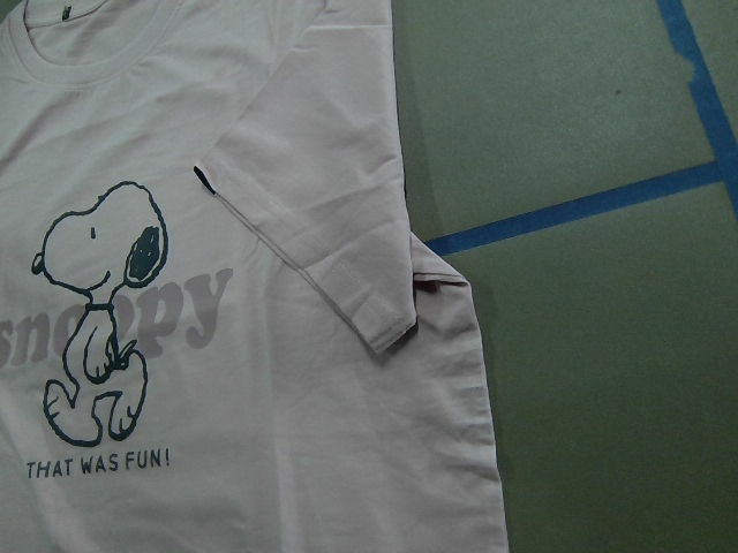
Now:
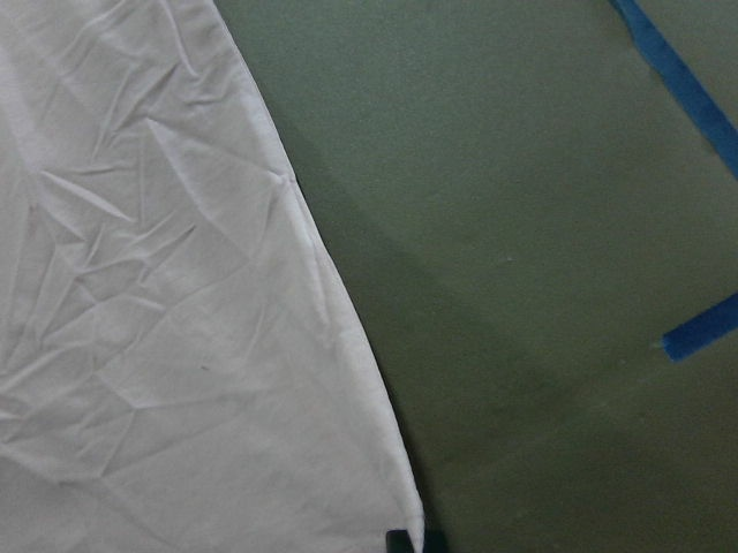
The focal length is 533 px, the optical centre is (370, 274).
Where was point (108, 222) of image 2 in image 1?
out of view
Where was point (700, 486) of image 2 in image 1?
out of view
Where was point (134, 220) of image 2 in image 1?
out of view
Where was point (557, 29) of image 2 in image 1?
out of view
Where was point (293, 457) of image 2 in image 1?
out of view
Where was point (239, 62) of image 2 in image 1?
out of view
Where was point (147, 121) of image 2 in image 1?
out of view
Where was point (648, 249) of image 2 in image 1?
out of view
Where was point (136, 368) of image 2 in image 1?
out of view
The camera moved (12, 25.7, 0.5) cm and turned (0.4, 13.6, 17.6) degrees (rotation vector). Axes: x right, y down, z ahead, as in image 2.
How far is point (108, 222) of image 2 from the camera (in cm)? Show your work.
Same point in image 1: out of view, so can't triangulate
Estimated depth ≈ 23.1 cm
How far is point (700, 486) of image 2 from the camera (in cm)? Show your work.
Same point in image 1: out of view, so can't triangulate
Estimated depth ≈ 18.0 cm
